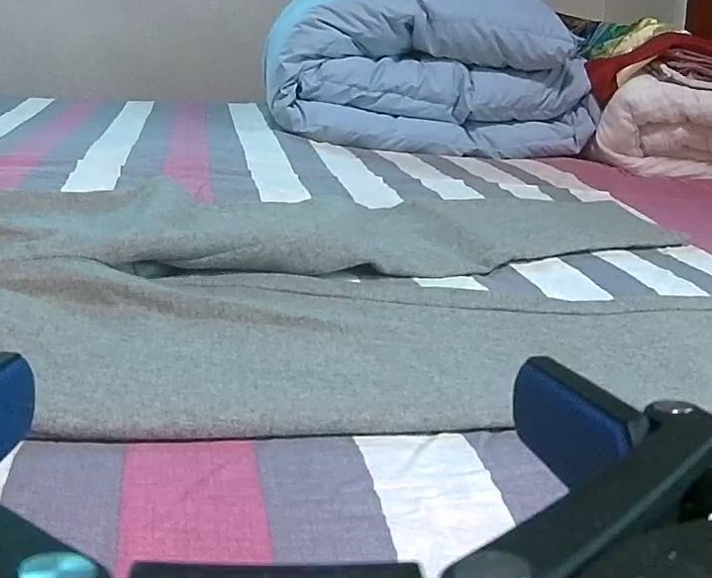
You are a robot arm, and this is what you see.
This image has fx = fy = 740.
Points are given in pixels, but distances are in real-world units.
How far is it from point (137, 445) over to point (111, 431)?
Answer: ~0.013 meters
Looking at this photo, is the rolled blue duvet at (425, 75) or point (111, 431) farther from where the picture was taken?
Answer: The rolled blue duvet at (425, 75)
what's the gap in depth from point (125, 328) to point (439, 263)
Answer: ~0.194 meters
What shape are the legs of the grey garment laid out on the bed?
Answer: They're long and flat, narrowing toward the right.
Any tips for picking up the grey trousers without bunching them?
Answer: Pinch a single edge gently and lift slowly, keeping the fingers clear of the sheet underneath.
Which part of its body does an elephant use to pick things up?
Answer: It uses its trunk.
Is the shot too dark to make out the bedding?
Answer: No, it's lit well enough to see the bedding and its stripes clearly.
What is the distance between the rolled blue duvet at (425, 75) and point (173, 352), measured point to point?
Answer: ~0.812 meters
